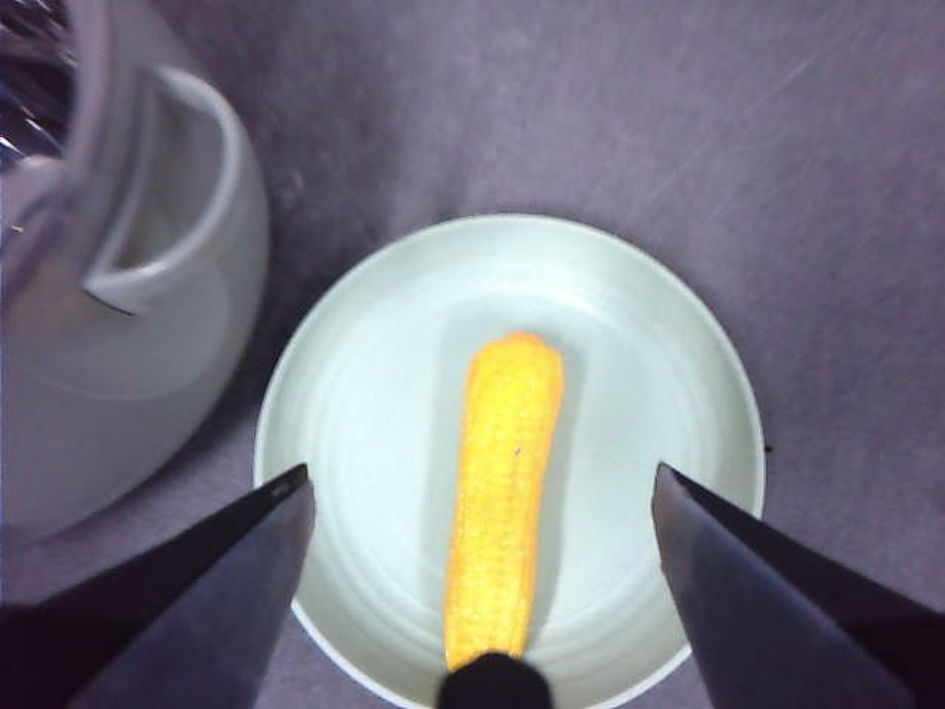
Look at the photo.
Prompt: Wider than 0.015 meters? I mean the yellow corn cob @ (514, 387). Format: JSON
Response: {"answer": true}

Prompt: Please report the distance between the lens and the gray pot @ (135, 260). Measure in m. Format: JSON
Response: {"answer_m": 0.197}

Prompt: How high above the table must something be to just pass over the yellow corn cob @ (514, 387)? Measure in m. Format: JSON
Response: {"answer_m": 0.041}

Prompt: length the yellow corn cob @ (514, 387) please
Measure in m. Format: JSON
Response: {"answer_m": 0.121}

